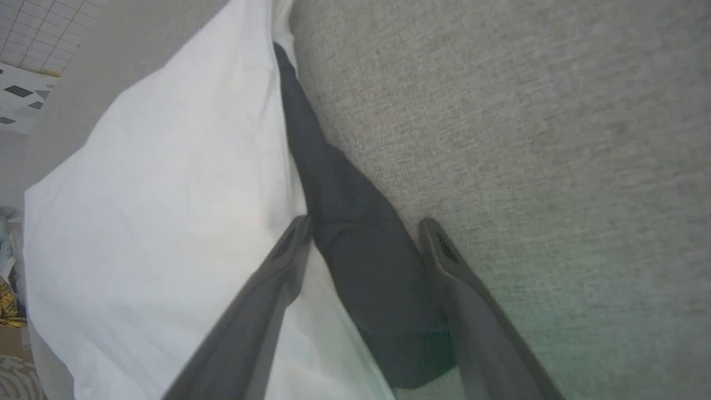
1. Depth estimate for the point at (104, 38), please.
8.4 inches
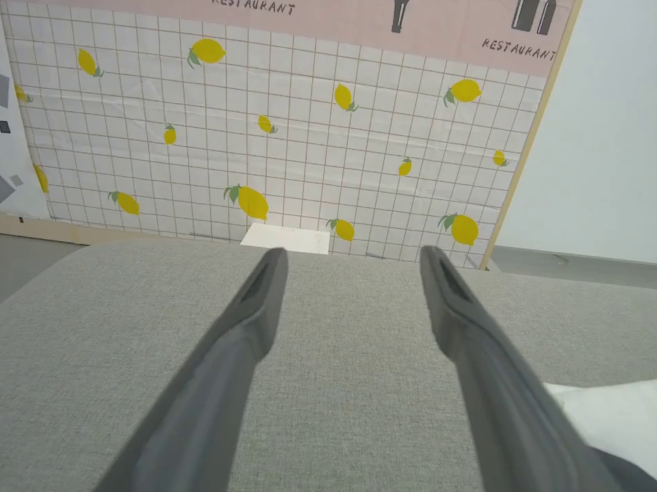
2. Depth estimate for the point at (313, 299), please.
13.6 inches
